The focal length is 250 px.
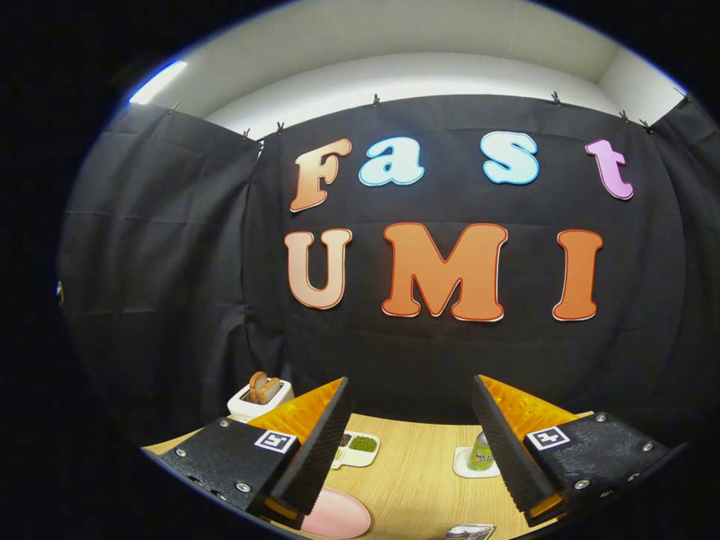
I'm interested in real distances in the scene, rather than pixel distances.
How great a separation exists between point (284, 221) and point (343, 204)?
0.915 ft

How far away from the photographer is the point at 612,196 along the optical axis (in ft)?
1.284

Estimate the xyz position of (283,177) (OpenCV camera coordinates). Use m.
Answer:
(-0.342, -0.444, 0.947)

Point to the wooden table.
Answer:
[414, 472]

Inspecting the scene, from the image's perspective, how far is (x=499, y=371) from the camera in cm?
55.9

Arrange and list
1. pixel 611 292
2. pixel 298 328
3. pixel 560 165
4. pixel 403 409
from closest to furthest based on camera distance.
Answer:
pixel 611 292, pixel 560 165, pixel 403 409, pixel 298 328

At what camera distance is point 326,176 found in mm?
834

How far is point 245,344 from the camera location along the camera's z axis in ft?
3.121

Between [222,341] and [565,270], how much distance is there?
1.261 m

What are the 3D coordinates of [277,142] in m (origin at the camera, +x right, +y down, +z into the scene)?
(-0.444, -0.705, 1.003)

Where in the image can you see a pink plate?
[340,516]

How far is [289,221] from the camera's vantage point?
35.99 inches

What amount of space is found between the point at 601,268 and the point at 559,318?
0.680 feet

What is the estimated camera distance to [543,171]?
50.0 centimetres

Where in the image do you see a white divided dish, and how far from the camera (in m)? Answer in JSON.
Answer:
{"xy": [361, 449], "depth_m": 0.459}

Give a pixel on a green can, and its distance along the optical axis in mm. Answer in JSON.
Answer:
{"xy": [480, 454], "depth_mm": 296}

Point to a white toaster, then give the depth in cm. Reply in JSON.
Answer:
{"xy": [256, 397], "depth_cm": 48.3}

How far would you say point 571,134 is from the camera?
438mm

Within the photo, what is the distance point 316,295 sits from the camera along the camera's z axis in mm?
839

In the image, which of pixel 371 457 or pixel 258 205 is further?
pixel 258 205

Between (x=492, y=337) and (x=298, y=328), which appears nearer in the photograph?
(x=492, y=337)

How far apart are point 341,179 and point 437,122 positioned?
0.397 m
